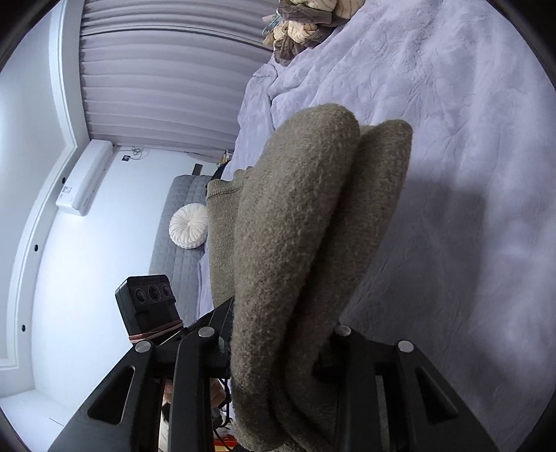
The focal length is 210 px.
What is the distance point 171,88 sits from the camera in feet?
4.42

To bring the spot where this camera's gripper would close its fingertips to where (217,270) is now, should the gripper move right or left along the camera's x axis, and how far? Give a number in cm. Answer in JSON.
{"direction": "left", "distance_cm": 5.6}

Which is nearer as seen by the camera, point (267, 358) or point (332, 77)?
point (267, 358)

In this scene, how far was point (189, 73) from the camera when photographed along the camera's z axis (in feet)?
4.08

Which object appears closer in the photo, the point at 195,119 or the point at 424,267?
the point at 424,267

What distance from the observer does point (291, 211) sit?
0.06 m

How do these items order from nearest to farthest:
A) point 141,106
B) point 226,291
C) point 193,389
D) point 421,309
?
1. point 193,389
2. point 421,309
3. point 226,291
4. point 141,106

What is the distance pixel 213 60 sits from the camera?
1.17 metres

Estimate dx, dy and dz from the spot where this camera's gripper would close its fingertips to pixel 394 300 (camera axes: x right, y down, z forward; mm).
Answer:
(99, 15, 21)

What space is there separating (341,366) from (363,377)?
0.01 m

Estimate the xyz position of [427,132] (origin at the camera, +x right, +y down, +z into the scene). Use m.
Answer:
(0.136, -0.092, 0.134)

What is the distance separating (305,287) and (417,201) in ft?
0.46

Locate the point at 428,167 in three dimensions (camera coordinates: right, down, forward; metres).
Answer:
(0.131, -0.059, 0.138)

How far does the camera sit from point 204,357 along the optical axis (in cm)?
6.9

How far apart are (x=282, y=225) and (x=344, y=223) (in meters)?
0.02

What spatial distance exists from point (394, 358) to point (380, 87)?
25.4cm

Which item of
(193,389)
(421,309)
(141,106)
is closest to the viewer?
(193,389)

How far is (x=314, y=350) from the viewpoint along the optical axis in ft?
0.22

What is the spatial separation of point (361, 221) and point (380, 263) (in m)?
0.13

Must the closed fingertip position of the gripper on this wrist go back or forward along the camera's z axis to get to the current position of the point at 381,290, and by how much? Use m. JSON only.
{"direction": "forward", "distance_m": 0.037}

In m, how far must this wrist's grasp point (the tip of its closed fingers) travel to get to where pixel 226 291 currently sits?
0.08

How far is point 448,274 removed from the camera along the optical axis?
10.9 centimetres

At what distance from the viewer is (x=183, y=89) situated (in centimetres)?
138.2

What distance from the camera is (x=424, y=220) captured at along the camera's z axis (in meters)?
0.14

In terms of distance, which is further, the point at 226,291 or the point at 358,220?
the point at 226,291

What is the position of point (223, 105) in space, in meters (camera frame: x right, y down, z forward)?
(-0.433, -1.162, 1.593)

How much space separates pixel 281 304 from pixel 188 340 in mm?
43
